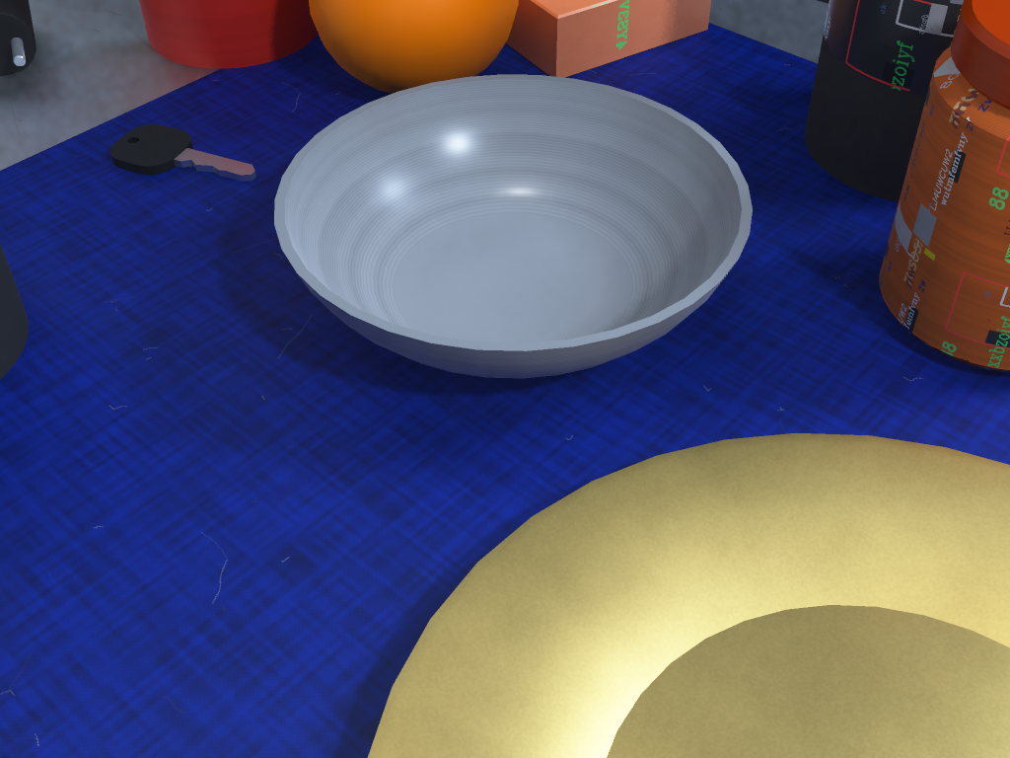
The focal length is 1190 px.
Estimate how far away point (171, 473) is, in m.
0.313
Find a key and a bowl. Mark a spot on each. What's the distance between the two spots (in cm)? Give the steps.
Key: at (171, 153), depth ~ 41.8 cm
Bowl: at (513, 222), depth ~ 38.6 cm
Difference in the image plane ~ 12.3 cm
Depth difference = 41.8 - 38.6 = 3.2 cm
Total distance = sqrt(difference in the image plane**2 + depth difference**2) = sqrt(12.3**2 + 3.2**2) = 12.7 cm
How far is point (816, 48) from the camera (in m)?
0.479
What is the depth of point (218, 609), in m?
0.282
